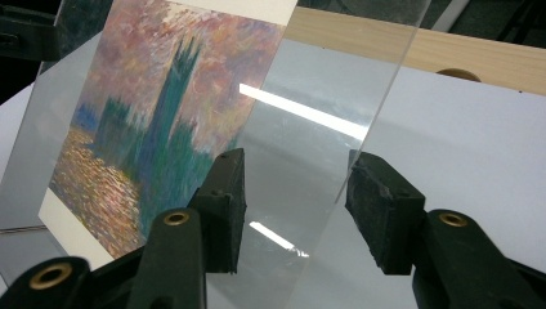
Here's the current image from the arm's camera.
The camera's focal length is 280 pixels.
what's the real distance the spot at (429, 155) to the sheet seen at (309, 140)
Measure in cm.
18.9 cm.
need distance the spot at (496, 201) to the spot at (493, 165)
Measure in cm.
3.2 cm.
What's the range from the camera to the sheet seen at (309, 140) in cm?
9.3 cm.
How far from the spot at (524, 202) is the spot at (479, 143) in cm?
5.5 cm.
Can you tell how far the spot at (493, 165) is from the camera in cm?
22.1 cm.
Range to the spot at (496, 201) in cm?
20.7 cm.
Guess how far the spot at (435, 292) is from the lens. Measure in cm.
6.2 cm.
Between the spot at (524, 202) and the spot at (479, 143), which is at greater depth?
The spot at (479, 143).
